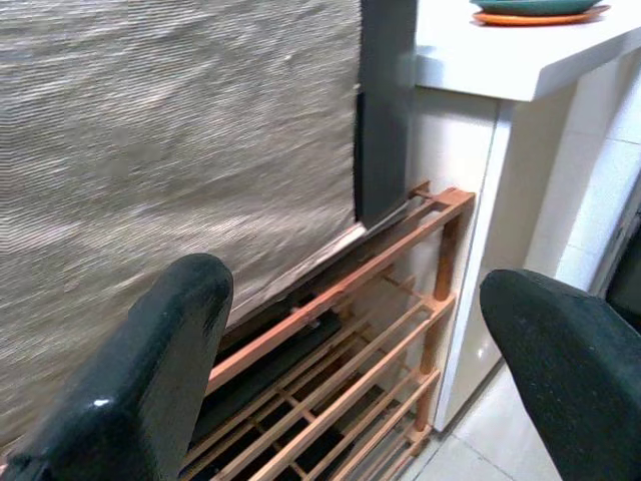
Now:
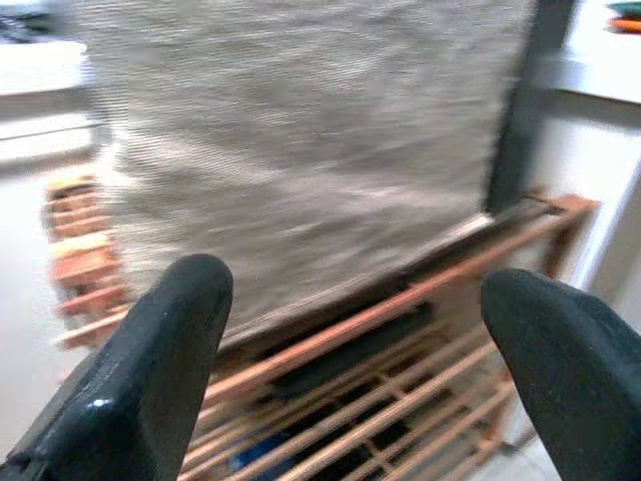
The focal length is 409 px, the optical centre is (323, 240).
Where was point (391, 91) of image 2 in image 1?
[207, 116]
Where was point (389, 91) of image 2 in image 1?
[204, 116]
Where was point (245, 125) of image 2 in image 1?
[7, 180]
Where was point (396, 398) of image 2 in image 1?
[307, 421]
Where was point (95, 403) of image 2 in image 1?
on the gripper
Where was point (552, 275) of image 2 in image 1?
[447, 267]
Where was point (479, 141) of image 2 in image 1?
[333, 153]
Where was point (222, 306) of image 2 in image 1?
on the gripper
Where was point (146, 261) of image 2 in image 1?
out of view
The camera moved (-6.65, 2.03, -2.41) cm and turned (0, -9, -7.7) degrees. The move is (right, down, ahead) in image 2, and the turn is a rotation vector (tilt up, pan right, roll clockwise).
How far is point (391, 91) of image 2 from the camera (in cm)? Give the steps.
Match in image 1: (207, 116)
Lens distortion: small
Corrected for the turn = (207, 116) rotated by (0, 9, 7.7) degrees = (291, 110)
Shift in x = 291 - 391 = -100 px
Pixels from centre = 291 - 323 = -32 px
Depth = (focal length * move right - pixels from centre * move ahead) / shift = (409 * (-6.65) - (-32) * (-2.41)) / (-100) = (-2719.85 - 77.12) / (-100) = -2796.97 / (-100) = 28.0 cm
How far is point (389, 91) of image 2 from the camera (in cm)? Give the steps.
Match in image 1: (204, 116)
Lens distortion: small
Corrected for the turn = (204, 116) rotated by (0, 9, 7.7) degrees = (288, 109)
Shift in x = 288 - 389 = -101 px
Pixels from centre = 288 - 323 = -35 px
Depth = (focal length * move right - pixels from centre * move ahead) / shift = (409 * (-6.65) - (-35) * (-2.41)) / (-101) = (-2719.85 - 84.35) / (-101) = -2804.2 / (-101) = 27.8 cm
